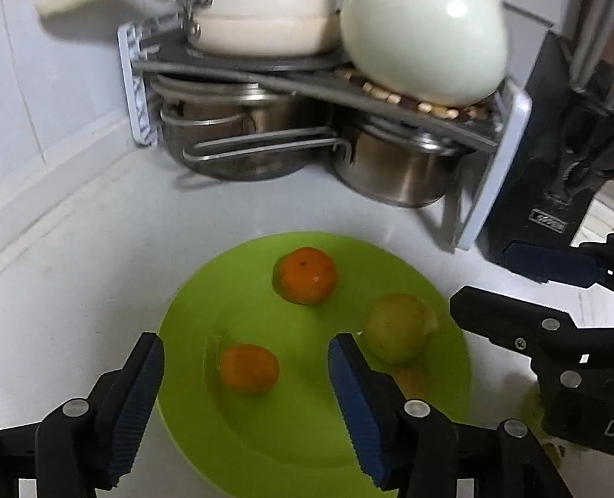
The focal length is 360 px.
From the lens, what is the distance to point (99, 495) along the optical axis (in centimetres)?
14.9

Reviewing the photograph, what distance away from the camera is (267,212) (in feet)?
1.15

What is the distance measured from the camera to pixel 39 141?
28.4 centimetres

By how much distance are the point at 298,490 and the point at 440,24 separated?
312 millimetres

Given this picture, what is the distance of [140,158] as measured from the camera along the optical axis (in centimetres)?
39.9

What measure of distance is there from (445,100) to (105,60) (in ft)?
1.18

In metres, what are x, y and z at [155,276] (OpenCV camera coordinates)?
(-0.126, 0.023, 0.277)

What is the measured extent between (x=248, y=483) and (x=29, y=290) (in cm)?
24.6

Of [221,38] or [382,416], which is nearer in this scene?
[382,416]

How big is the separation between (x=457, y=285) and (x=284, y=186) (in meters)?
0.21

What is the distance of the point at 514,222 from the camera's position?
0.30m

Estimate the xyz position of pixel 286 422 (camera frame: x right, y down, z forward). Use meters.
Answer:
(-0.010, 0.108, 0.204)

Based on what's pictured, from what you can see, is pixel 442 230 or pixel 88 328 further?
pixel 442 230

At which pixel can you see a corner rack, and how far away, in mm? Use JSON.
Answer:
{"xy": [489, 181], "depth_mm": 262}

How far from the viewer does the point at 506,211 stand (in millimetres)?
313

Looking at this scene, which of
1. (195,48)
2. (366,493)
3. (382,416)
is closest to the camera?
(382,416)

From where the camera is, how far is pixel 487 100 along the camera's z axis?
296mm

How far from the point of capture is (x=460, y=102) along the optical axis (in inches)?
10.19
